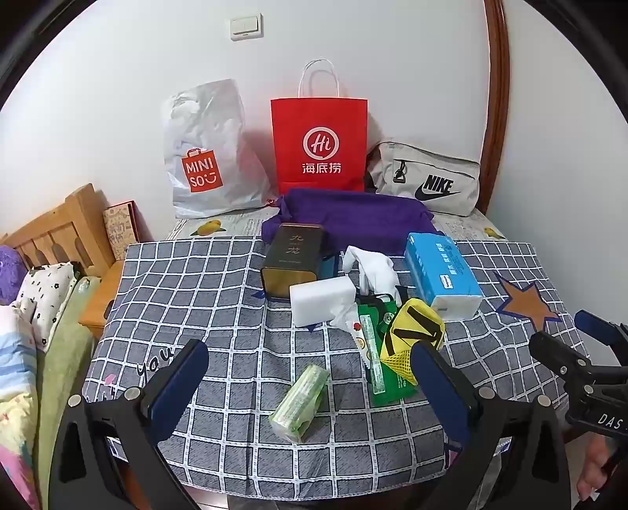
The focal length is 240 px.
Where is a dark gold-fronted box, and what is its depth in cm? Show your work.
Pixel: (293, 257)
Edges: (265, 258), (319, 263)
Span in the image = √((319 − 265)² + (263 − 258)²) = 54 px
Physical span ≈ 7.8 cm
Distance = focal length × physical span ÷ span in the image = 240 × 7.8 ÷ 54 = 34.7 cm
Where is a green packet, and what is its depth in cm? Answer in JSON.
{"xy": [397, 388], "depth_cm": 24.6}
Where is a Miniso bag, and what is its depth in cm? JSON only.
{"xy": [216, 174], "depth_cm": 47.2}
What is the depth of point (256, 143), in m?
0.619
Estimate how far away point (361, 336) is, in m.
0.282
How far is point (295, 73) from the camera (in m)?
0.493
